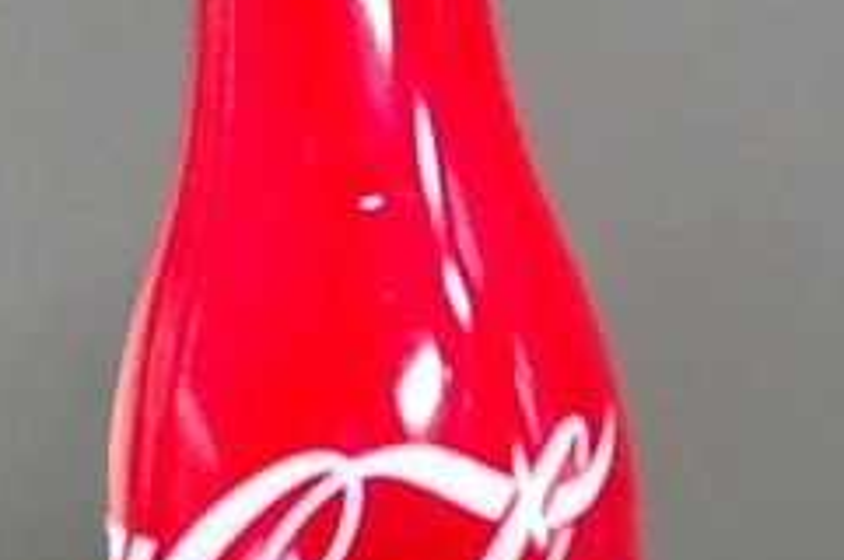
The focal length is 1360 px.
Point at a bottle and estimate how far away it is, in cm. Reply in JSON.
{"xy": [372, 491], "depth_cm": 10.7}
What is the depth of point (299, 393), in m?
0.109
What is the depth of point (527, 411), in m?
0.112
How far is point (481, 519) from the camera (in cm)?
10.9
